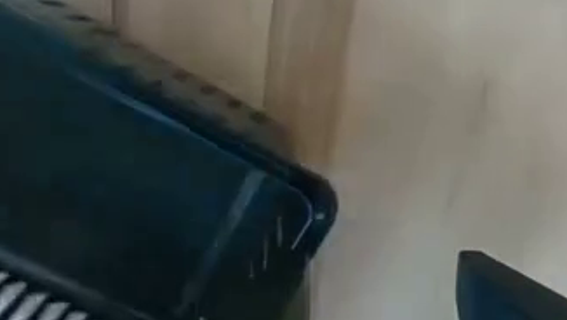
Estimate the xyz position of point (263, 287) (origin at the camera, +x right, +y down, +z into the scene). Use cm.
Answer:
(-0.3, 2.0, 8.7)

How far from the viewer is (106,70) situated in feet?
0.477

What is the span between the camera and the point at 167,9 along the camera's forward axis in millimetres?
170

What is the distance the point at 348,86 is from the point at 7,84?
0.342 feet

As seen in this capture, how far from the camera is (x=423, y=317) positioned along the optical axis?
161mm

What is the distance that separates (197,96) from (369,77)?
0.046m

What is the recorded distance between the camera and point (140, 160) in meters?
0.175

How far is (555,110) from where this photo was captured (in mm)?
136

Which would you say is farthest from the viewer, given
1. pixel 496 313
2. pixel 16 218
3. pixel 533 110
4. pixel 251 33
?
pixel 16 218

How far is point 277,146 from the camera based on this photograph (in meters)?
0.147

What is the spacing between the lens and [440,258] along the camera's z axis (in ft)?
0.510

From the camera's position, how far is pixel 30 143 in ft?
0.597

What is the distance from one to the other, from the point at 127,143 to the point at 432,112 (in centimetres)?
9.1

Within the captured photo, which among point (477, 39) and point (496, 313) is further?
point (477, 39)

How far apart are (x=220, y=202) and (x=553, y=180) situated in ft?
0.310

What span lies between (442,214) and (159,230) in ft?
0.286

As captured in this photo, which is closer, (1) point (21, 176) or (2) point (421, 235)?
(2) point (421, 235)

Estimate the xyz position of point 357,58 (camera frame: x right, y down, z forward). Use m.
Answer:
(0.020, -0.027, 0.152)

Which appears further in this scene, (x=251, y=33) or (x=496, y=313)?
(x=251, y=33)

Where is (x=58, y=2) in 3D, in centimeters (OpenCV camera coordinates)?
(-6.8, -4.8, 18.0)

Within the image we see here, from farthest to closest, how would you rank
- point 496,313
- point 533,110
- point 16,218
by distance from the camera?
point 16,218
point 533,110
point 496,313

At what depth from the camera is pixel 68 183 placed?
0.599ft

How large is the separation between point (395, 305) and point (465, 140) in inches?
2.12
